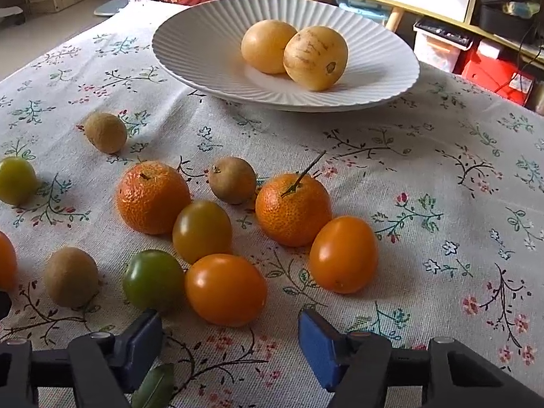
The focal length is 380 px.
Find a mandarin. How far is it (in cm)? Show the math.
Position in the image: (150, 196)
Opposite edges: (132, 227), (170, 166)
Apparent span = √((170 - 132)² + (227 - 166)²) = 72 px
Actual span ≈ 3.5 cm
Distance from the camera = focal length × actual span / apparent span = 380 × 3.5 / 72 = 18.5 cm
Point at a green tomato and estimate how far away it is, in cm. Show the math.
Position in the image: (153, 277)
Opposite edges: (124, 275), (184, 285)
Apparent span = √((184 - 124)² + (285 - 275)²) = 61 px
Actual span ≈ 2.6 cm
Distance from the camera = focal length × actual span / apparent span = 380 × 2.6 / 61 = 16.2 cm
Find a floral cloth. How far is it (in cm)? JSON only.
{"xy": [508, 233], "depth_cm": 18.8}
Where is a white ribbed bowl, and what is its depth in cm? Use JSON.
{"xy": [195, 43], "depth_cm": 28.5}
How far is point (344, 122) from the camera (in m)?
0.250
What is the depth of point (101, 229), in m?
0.195
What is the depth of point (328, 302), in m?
0.166
